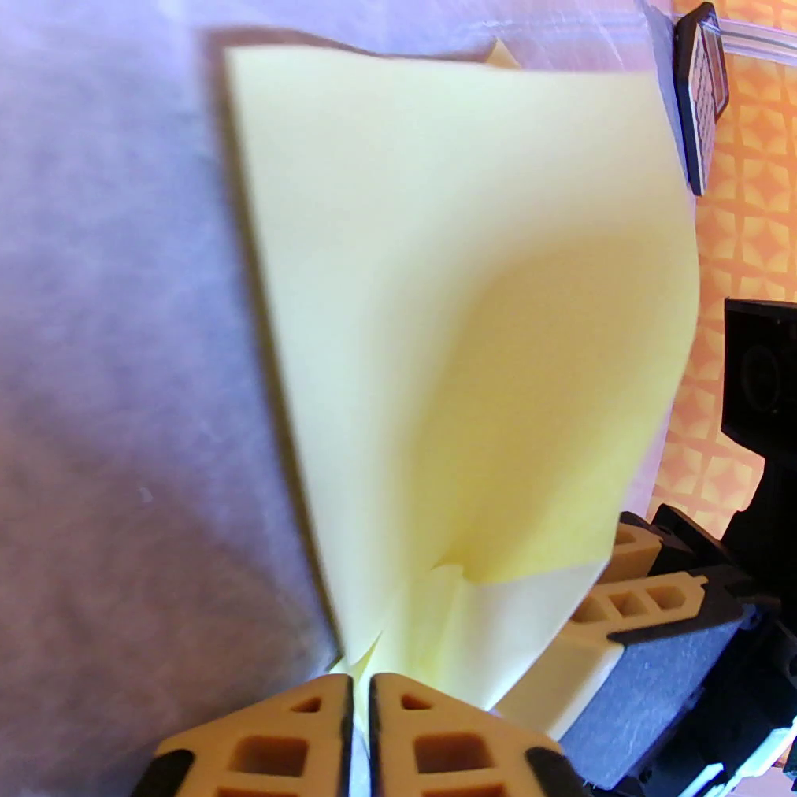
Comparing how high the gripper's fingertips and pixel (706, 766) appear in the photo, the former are higher.
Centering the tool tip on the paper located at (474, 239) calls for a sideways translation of 3 centimeters to the right.
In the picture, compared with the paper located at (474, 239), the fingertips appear lower.
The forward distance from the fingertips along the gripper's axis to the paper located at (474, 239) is 3 centimeters.
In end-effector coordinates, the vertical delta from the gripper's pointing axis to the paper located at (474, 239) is 7 centimeters up.
